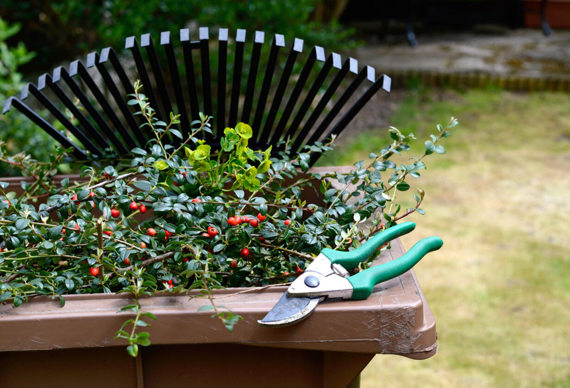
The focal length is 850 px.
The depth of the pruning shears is 33.7 in.
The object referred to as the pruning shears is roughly 7.9 in long.
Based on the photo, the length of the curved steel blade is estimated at 2.7 in.
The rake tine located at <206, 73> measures 0.4 in across.
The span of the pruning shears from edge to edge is 2.2 in.
